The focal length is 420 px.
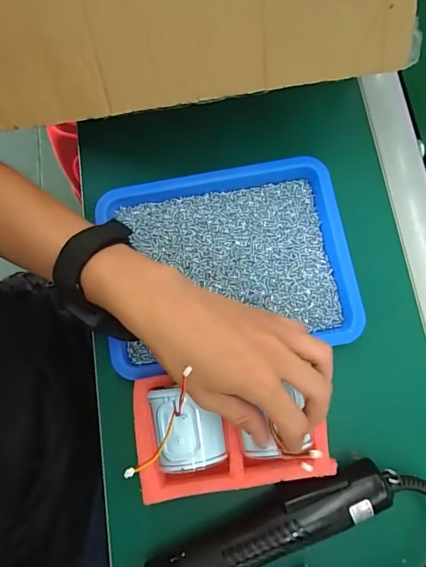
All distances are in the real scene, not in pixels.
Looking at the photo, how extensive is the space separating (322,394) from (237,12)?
279 mm

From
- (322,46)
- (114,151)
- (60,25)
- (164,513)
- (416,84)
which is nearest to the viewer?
(60,25)

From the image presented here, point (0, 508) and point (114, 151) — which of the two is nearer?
point (0, 508)

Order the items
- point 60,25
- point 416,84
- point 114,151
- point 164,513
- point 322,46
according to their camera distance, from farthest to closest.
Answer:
point 416,84, point 114,151, point 164,513, point 322,46, point 60,25

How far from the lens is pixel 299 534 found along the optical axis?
0.316 m

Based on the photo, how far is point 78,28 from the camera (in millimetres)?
286

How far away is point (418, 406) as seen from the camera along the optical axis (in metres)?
0.365

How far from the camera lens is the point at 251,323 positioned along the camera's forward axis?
0.272m

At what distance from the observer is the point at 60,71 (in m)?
0.297

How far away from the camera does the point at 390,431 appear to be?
0.373 metres

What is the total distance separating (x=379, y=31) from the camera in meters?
0.309

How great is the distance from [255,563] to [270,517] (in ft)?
0.110

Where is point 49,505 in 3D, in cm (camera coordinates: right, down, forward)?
(-15.6, 21.0, 40.8)

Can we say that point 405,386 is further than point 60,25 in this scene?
Yes

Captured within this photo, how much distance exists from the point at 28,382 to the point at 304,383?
0.260m

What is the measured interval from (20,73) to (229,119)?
0.669ft

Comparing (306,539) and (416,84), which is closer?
(306,539)

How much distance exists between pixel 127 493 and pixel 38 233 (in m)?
0.223

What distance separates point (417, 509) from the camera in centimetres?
34.8

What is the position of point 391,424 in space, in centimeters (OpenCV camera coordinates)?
(15.8, 12.4, 37.4)

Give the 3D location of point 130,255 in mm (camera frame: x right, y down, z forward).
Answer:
(-57, -20, 293)

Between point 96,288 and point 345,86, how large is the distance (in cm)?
28.2

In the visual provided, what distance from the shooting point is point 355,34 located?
311 millimetres
